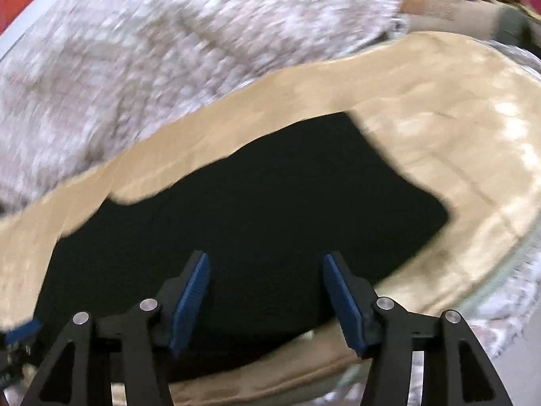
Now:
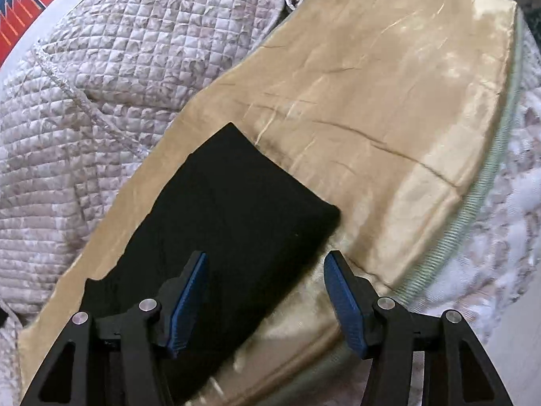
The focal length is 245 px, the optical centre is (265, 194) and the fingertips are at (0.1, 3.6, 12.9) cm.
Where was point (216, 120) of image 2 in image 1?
[309, 101]
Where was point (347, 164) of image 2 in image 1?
[448, 192]
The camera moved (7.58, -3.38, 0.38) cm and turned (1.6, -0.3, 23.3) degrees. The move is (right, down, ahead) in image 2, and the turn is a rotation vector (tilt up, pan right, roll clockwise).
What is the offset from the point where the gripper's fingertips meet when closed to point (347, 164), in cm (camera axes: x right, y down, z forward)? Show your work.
Same point in image 1: (448, 192)
Lens distortion: too large to triangulate
Depth ≈ 13.9 cm
Right of the camera ≈ 4.9 cm
Down from the camera ≈ -1.8 cm
From the fingertips = (right, down, depth) - fingertips = (4.9, -1.8, 13.9) - (0.1, 3.6, 12.9) = (4.8, -5.4, 1.0) cm
Between the fingers? no
